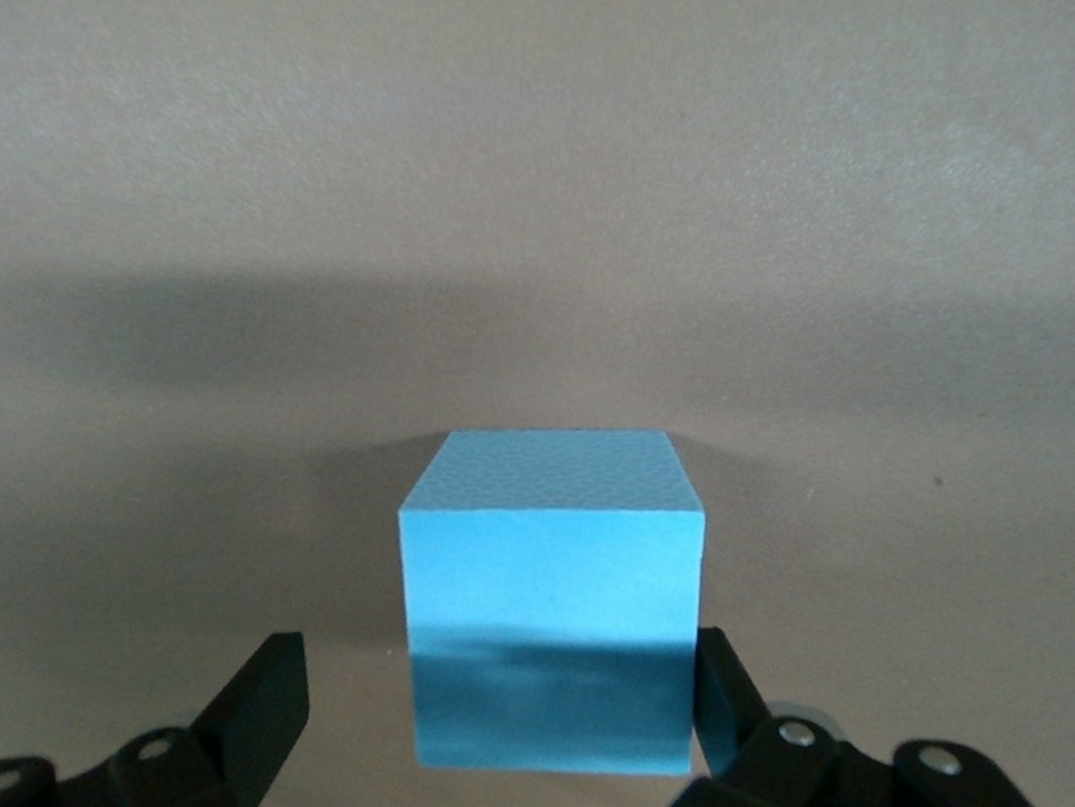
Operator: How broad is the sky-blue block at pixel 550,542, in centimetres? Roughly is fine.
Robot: 6 cm
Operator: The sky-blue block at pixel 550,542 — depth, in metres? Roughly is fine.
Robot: 0.13 m
